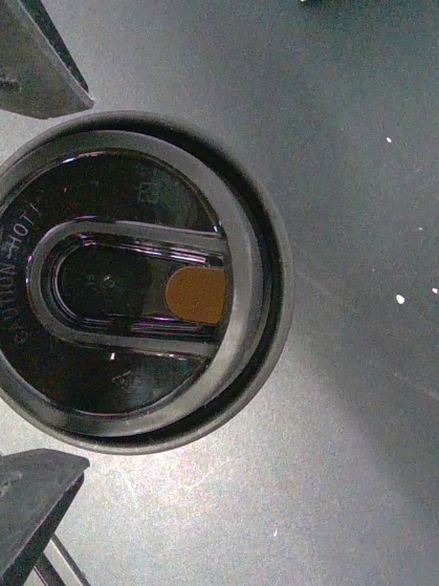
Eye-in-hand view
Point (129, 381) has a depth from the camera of 9 cm.
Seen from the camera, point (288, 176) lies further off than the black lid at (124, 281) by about 11 cm.
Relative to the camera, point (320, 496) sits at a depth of 22 cm.
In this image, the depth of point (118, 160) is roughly 9 cm.
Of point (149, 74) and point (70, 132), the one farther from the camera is point (149, 74).
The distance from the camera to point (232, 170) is 10 cm.
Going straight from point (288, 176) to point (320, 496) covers 16 cm.
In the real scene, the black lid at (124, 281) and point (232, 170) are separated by 4 cm, point to point.
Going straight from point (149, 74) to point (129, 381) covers 18 cm.
